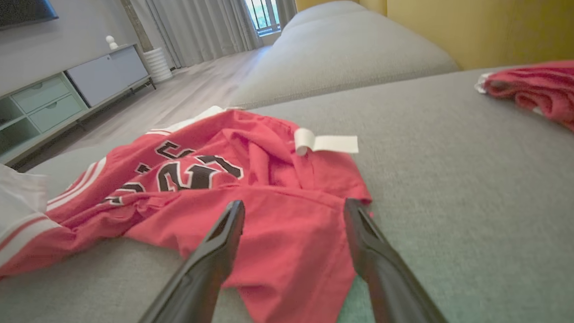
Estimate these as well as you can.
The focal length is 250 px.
In terms of distance to the camera, between the low cabinet at 46,98 and the spot at pixel 353,169 the larger belongs to the low cabinet at 46,98.
The distance from the camera to the spot at pixel 472,167 comes out to 18.4 centimeters.
From the viewpoint of this photo, the spot at pixel 556,261 is 11.8 centimeters away.
